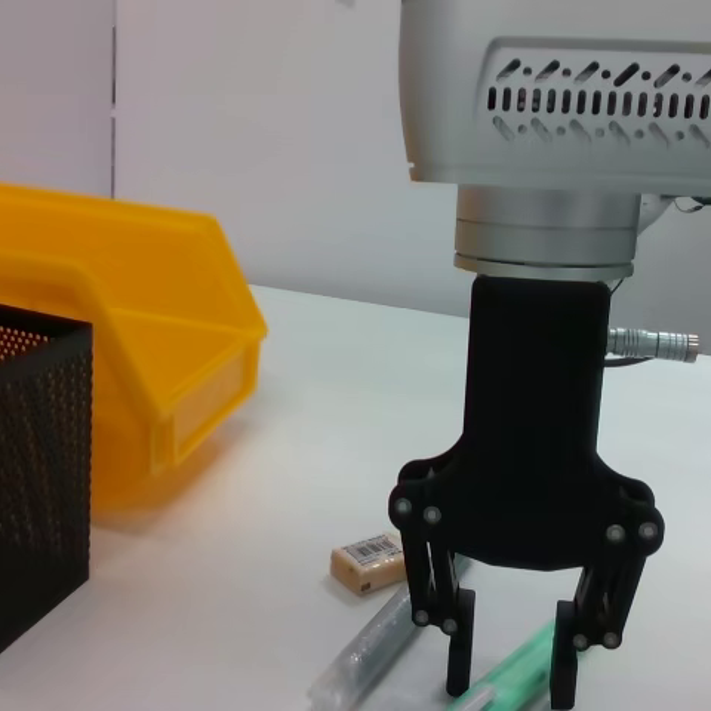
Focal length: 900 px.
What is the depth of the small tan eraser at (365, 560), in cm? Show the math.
True span: about 2.3 cm
Edge pixels: (359, 540), (375, 589)
Span in the image = sqrt((375 - 359)^2 + (589 - 540)^2) = 52 px
Distance from the camera = focal length * true span / span in the image = 900 * 2.3 / 52 = 39.8 cm
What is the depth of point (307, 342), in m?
0.692
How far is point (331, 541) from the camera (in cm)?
41.9
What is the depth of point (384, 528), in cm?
43.5
